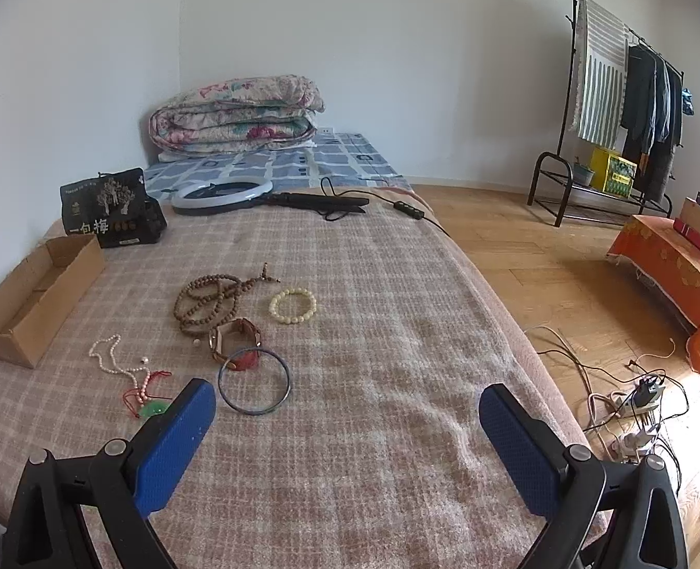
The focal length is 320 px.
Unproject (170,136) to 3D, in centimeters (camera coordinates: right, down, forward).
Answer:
(-74.4, -62.1, 107.2)

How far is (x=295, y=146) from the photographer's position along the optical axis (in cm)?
124.8

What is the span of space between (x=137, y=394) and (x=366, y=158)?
3.613 ft

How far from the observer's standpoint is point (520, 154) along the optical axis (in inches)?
71.79

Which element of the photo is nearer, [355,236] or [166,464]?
[166,464]

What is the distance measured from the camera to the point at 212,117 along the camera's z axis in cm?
109.6

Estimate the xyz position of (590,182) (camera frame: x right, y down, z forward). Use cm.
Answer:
(155.6, -65.9, 154.3)

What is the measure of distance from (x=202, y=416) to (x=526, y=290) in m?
1.148

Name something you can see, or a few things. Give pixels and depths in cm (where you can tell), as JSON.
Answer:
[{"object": "watch", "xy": [235, 337], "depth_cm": 33.6}, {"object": "dark bangle", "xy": [253, 382]}, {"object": "cream bracelet", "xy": [293, 305]}]

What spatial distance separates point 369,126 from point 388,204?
1217 mm

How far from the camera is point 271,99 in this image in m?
1.078

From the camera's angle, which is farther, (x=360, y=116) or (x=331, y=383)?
(x=360, y=116)

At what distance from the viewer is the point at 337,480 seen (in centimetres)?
21.7

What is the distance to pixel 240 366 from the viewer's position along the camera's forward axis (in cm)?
29.9

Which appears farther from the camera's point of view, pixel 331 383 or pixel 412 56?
pixel 412 56

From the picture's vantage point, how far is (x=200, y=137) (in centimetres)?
111.7

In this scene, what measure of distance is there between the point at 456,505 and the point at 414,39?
195.1cm

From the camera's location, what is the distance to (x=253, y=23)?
3.963 feet
